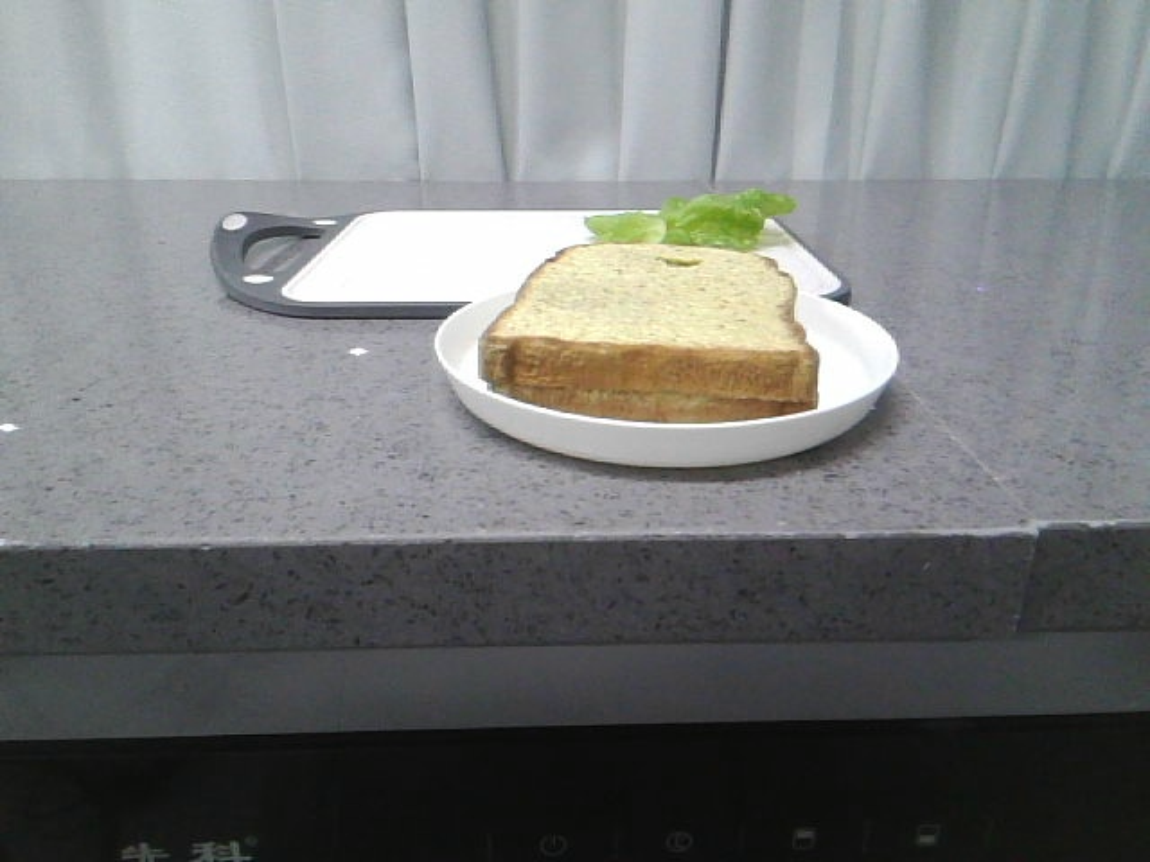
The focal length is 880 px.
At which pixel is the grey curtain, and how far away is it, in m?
(92, 90), 0.816 m
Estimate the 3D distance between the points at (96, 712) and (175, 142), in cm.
68.0
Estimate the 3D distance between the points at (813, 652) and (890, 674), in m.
0.030
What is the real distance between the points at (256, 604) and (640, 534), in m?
0.118
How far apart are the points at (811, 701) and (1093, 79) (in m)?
0.817
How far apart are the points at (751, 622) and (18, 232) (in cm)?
86.8
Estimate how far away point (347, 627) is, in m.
0.272
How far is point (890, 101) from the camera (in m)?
0.818
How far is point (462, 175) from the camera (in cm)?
84.2
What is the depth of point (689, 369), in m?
0.295
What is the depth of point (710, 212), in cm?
55.4
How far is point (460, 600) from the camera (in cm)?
26.9
